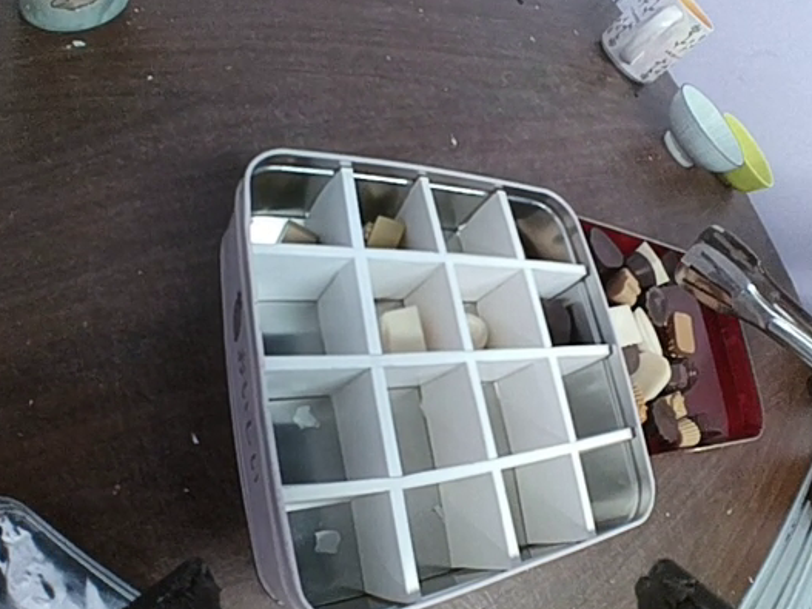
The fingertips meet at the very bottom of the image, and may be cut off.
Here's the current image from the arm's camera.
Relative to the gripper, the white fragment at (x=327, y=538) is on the left.
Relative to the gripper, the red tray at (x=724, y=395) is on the right.
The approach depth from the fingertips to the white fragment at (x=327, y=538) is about 84 millimeters.
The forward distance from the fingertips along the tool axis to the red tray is 276 millimeters.
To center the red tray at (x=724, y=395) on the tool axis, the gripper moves 257 millimeters right and 131 millimeters down.
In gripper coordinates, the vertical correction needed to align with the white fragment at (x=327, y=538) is 77 millimeters down.
